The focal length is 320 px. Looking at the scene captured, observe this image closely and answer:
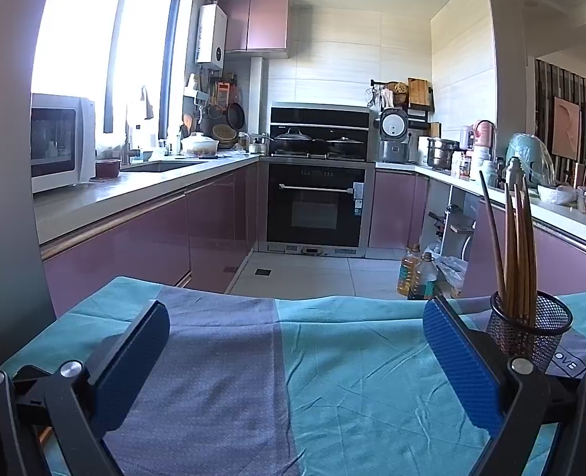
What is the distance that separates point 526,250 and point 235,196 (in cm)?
171.6

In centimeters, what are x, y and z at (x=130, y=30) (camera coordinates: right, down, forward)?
(-99.9, -123.8, 142.6)

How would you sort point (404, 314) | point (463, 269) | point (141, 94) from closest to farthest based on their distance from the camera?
point (404, 314)
point (141, 94)
point (463, 269)

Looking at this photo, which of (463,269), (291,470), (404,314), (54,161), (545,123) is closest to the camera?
(291,470)

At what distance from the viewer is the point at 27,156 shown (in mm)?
295

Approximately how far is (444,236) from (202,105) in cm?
200.4

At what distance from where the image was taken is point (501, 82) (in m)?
1.43

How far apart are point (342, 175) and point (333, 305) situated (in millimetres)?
2061

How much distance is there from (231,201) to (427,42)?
2.41m

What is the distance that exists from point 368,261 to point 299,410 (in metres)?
2.32

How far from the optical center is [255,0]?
2.20 m

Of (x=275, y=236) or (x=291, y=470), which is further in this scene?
(x=275, y=236)

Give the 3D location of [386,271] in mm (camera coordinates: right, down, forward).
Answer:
(707, 264, 2327)

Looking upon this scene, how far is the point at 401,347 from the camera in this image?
0.34 m

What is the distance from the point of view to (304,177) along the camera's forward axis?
240.1 centimetres

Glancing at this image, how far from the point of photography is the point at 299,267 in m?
2.36

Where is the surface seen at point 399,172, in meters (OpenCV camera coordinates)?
(0.829, -0.496, 2.319)

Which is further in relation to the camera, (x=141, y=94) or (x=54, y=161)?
(x=141, y=94)

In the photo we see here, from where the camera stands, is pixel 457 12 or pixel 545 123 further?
pixel 545 123

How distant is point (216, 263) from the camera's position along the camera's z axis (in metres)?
1.58

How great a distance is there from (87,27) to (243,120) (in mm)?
1790

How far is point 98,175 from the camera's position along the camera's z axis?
905 millimetres

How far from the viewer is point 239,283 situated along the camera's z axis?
6.617 ft
